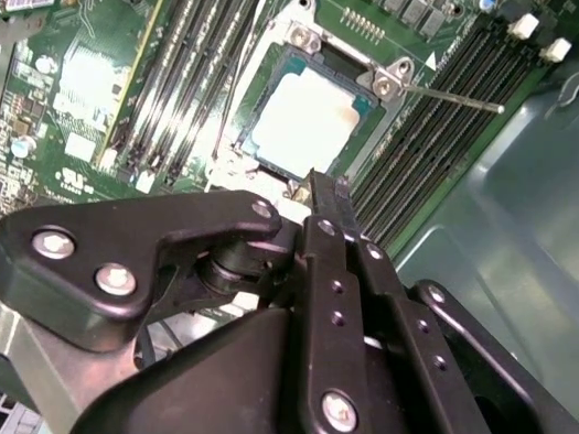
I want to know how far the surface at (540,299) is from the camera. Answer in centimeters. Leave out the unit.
16.4
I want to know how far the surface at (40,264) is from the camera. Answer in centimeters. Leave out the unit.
6.5
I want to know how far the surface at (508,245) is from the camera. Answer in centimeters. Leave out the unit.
19.1
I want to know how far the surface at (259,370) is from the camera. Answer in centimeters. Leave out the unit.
7.2
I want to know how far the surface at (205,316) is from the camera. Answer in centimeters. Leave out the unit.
28.3
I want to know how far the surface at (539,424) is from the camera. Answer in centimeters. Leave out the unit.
8.6
